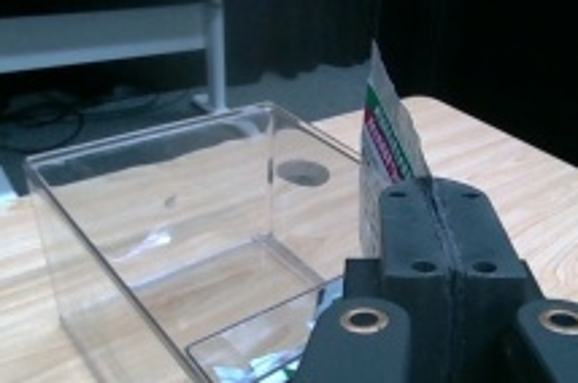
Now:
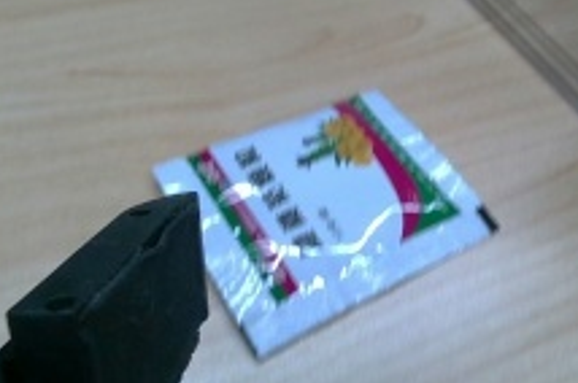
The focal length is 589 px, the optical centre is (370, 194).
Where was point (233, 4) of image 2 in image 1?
out of view
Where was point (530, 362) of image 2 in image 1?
out of view
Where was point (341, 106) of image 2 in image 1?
out of view
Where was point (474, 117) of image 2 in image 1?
out of view
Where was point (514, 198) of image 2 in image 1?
out of view
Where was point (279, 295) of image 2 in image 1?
out of view
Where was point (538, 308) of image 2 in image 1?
out of view
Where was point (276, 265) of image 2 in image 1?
out of view
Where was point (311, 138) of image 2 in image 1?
out of view
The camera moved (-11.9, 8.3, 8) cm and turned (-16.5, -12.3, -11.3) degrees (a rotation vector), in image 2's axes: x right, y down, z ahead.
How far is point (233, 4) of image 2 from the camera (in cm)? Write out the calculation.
Same point in image 1: out of view, so can't triangulate
Depth ~ 24.4 cm
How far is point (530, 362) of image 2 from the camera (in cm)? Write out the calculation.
Same point in image 1: out of view, so can't triangulate
Depth ~ 15.7 cm
